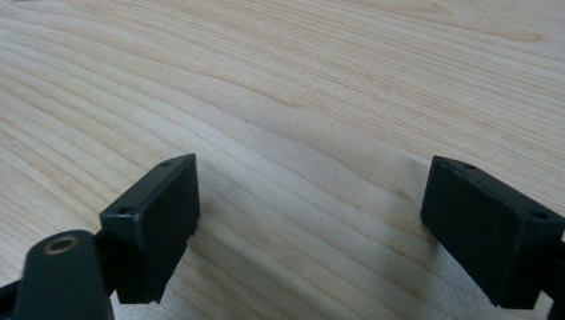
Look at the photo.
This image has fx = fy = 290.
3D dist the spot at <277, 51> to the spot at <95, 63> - 9 cm
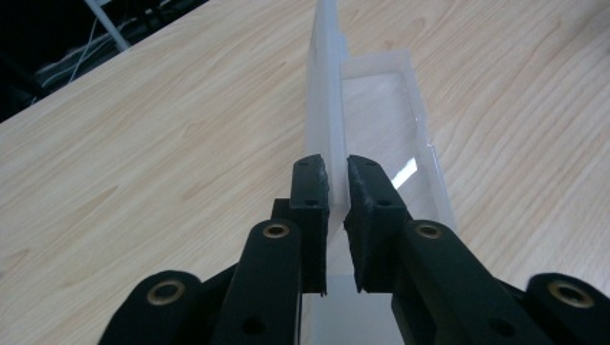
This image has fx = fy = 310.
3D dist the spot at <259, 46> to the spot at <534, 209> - 26 cm
